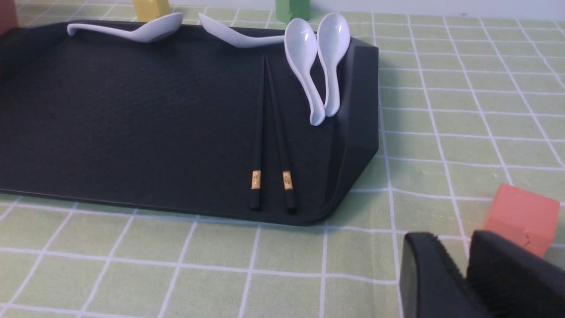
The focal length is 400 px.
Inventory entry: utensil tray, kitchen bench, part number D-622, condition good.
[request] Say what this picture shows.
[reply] A dark tray with spoons and a pair of thin sticks sits on a surface marked with a grid, with some coloured blocks around it and part of a gripper in the corner.
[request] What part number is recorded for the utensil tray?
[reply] The utensil tray's part number is D-622.
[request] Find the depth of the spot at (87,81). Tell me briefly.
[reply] Close to 0.403 m.
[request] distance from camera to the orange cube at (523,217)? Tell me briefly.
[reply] 0.237 m from the camera.
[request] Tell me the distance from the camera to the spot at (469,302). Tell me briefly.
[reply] About 0.087 m from the camera.
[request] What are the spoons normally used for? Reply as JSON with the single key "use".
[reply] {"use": "scooping, serving or eating food"}
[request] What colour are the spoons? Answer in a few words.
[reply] They are white.
